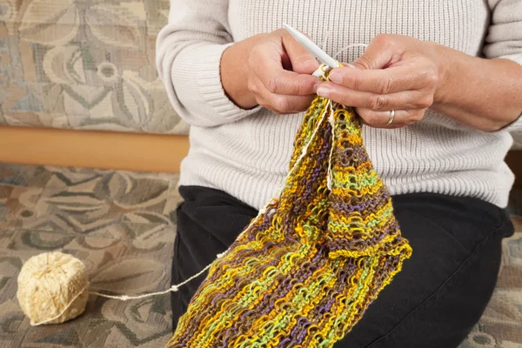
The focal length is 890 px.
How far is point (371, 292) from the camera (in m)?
1.023
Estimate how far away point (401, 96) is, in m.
0.986
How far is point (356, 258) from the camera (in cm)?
102.7
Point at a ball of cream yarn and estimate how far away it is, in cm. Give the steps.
Pixel: (52, 288)
Edge pixels: (29, 317), (76, 258)
Size in pixels = √((76 - 29)² + (317 - 258)²) = 75 px
Physical size ≈ 11.0 cm
Depth = focal length × physical size / size in pixels = 890 × 11.0 / 75 = 130.5 cm
